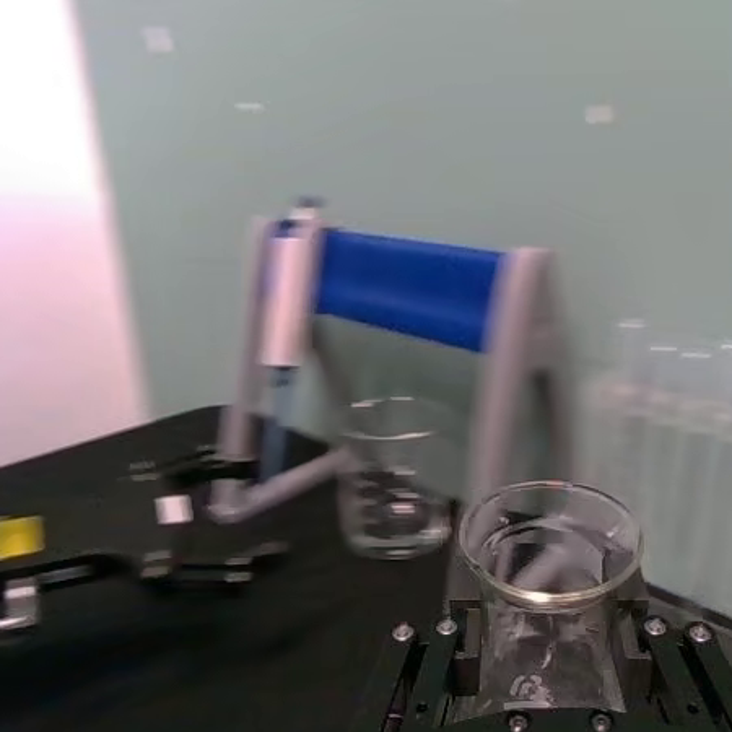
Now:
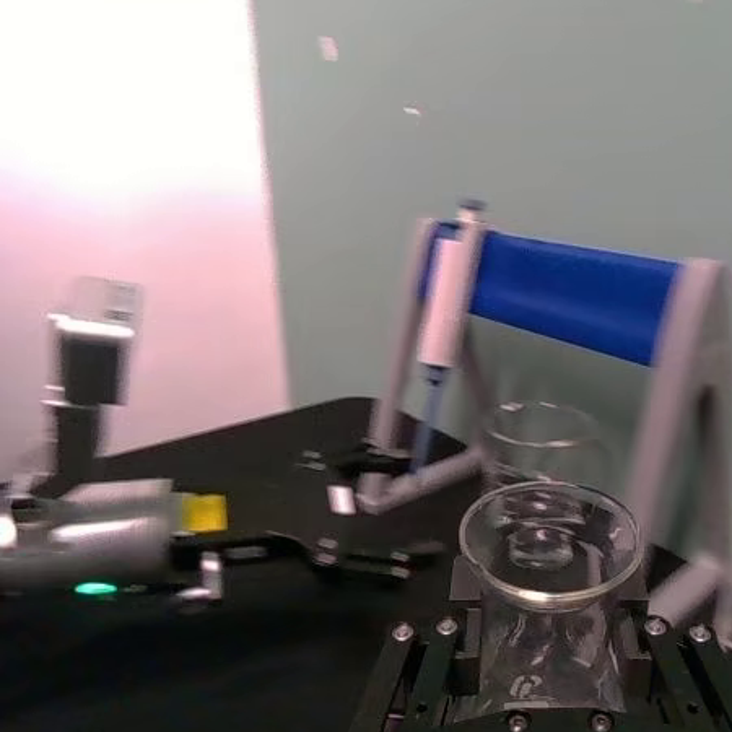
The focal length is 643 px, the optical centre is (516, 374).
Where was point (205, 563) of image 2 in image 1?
[13, 591]
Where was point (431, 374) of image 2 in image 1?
[277, 376]
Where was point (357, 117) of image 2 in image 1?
[194, 114]
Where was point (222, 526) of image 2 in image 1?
[32, 549]
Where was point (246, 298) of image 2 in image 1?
[86, 308]
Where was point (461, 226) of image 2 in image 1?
[298, 224]
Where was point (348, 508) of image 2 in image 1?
[181, 517]
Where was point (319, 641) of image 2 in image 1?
[166, 657]
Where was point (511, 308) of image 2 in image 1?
[353, 304]
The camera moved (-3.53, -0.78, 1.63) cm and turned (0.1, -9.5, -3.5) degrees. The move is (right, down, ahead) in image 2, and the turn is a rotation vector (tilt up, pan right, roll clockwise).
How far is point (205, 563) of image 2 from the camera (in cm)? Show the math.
Same point in image 1: (13, 591)
Lens distortion: small
Corrected for the turn = (13, 591) rotated by (-0.1, 9.5, 3.5) degrees = (156, 545)
Shift in x = 156 - 205 = -49 px
Pixels from centre = 156 - 516 = -360 px
Depth = (focal length * move right - pixels from centre * move ahead) / shift = (643 * (-3.53) - (-360) * 1.63) / (-49) = (-2269.79 - (-586.8)) / (-49) = -1682.99 / (-49) = 34.3 cm
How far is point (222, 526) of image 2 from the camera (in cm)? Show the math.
Same point in image 1: (32, 549)
Lens distortion: small
Corrected for the turn = (32, 549) rotated by (-0.1, 9.5, 3.5) degrees = (173, 509)
Shift in x = 173 - 222 = -49 px
Pixels from centre = 173 - 516 = -343 px
Depth = (focal length * move right - pixels from centre * move ahead) / shift = (643 * (-3.53) - (-343) * 1.63) / (-49) = (-2269.79 - (-559.09)) / (-49) = -1710.7 / (-49) = 34.9 cm
